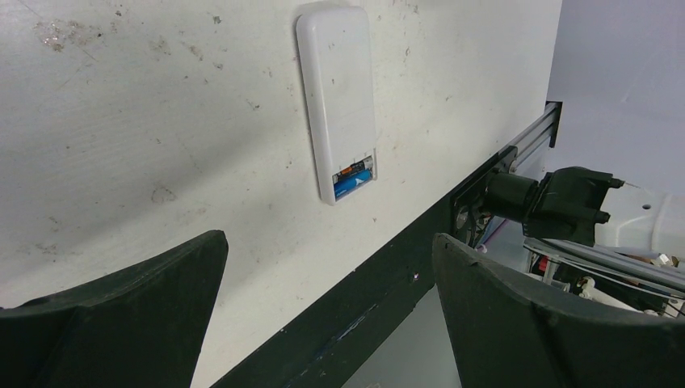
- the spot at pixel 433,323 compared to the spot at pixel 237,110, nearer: The spot at pixel 237,110.
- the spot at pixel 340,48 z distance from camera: 0.218 m.
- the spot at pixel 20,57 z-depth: 0.131 m.
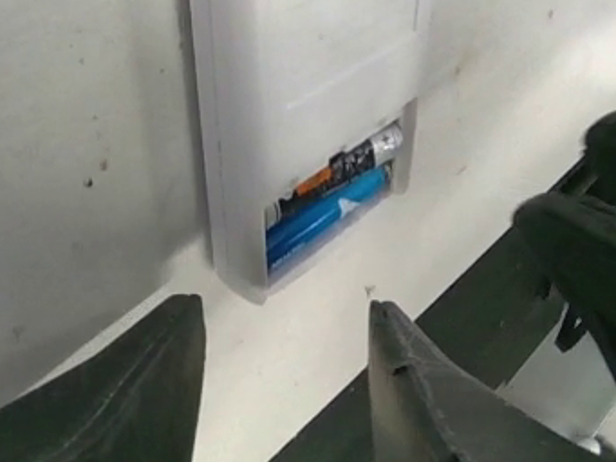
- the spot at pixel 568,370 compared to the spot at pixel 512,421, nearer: The spot at pixel 512,421.
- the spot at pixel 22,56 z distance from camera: 0.111 m.
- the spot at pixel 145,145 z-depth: 0.138 m.
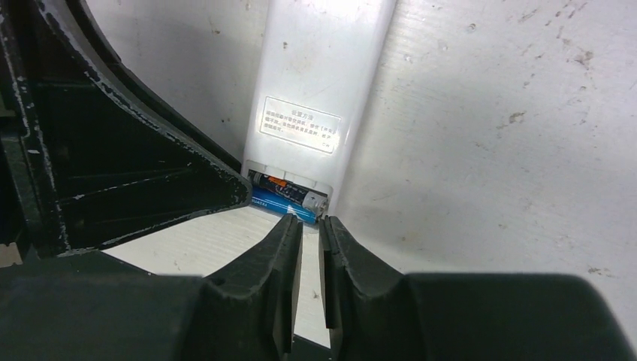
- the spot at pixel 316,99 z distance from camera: 0.151 m.
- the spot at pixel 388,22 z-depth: 0.136 m.
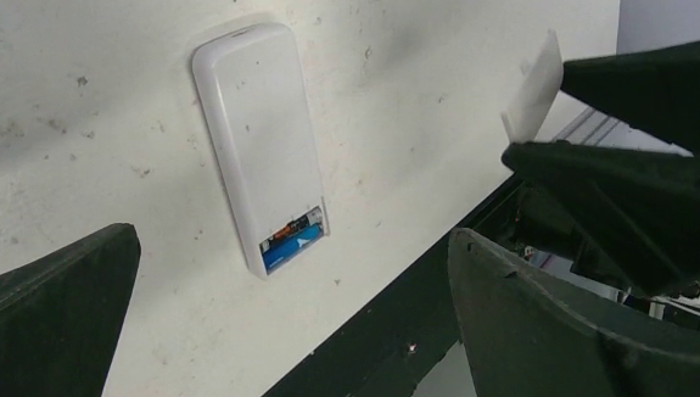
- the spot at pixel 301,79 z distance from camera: 0.263 m.
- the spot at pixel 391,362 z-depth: 0.436 m.
